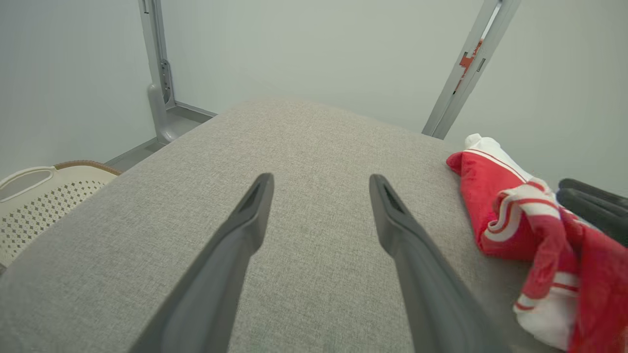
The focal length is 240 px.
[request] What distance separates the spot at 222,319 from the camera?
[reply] 6.1 centimetres.
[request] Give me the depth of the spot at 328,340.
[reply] 16.2 centimetres.
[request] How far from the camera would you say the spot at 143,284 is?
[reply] 17.1 centimetres.
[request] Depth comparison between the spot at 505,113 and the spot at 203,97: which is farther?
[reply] The spot at 203,97.
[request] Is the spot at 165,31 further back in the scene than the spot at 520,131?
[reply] Yes.
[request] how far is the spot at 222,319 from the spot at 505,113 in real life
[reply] 85.1 centimetres.
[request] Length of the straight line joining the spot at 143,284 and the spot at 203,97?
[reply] 89.9 centimetres.
